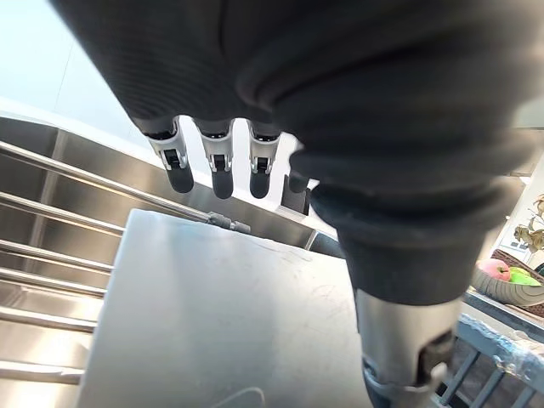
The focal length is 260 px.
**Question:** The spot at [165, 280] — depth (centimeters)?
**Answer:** 10.7 centimeters

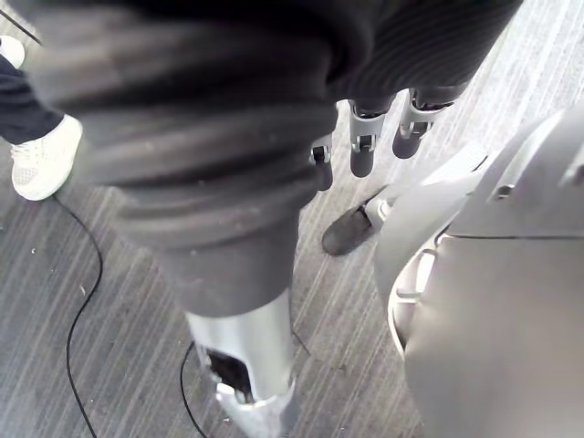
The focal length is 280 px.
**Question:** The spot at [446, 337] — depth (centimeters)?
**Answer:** 11.4 centimeters

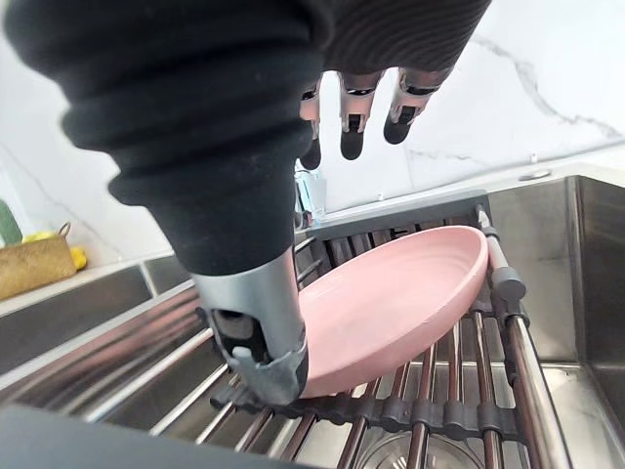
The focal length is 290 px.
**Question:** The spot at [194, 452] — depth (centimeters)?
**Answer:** 6.1 centimeters

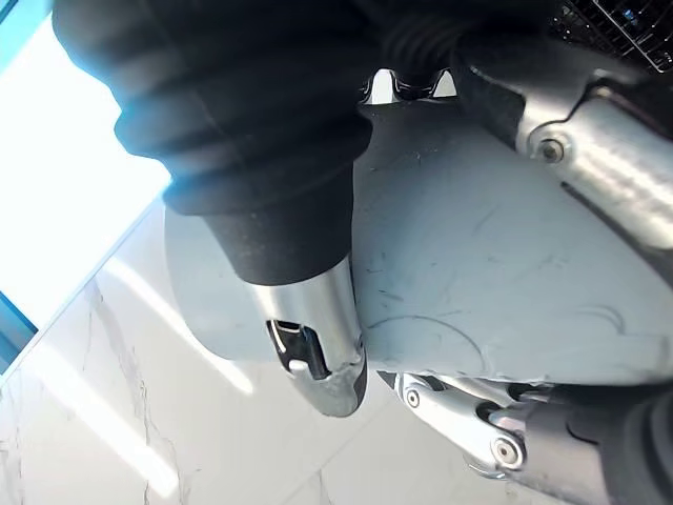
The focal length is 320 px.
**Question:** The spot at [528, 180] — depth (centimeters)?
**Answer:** 6.5 centimeters

